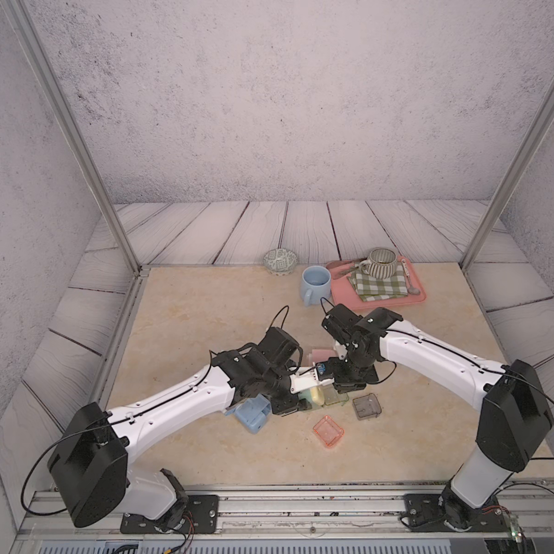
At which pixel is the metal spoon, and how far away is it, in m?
(413, 292), 1.144 m
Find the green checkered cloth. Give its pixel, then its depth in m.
(368, 288), 1.147 m
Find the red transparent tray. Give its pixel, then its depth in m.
(326, 428), 0.870 m
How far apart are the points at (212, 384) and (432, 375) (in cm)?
33.8
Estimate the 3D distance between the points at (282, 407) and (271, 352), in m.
0.15
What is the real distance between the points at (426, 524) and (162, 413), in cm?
61.6
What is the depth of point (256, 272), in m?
1.22
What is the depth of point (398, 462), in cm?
81.8
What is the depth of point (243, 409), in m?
0.85
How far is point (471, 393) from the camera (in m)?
0.48
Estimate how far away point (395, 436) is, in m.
0.86
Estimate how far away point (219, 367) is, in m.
0.56
